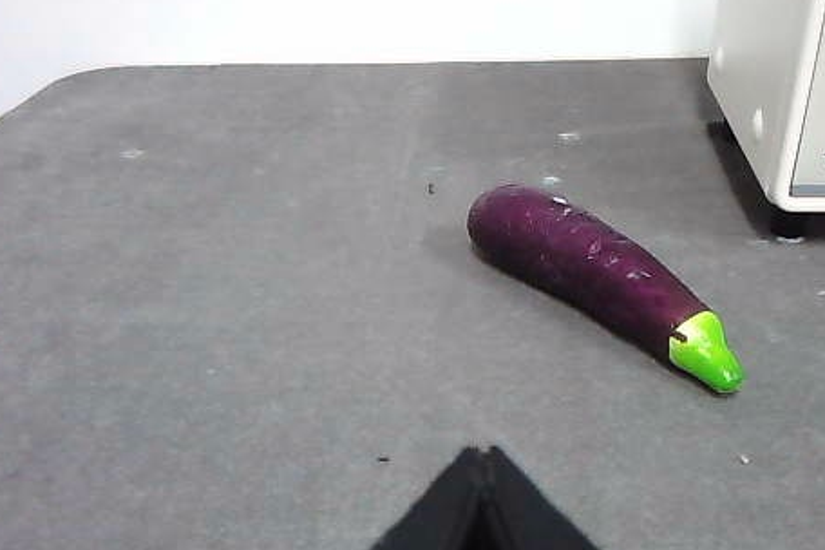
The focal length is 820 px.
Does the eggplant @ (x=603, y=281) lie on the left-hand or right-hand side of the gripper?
right
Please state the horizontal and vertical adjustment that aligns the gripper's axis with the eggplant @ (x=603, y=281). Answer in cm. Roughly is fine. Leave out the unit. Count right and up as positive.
(5, -4)
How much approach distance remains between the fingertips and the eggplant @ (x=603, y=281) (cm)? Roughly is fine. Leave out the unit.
24
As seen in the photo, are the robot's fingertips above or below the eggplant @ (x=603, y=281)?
below
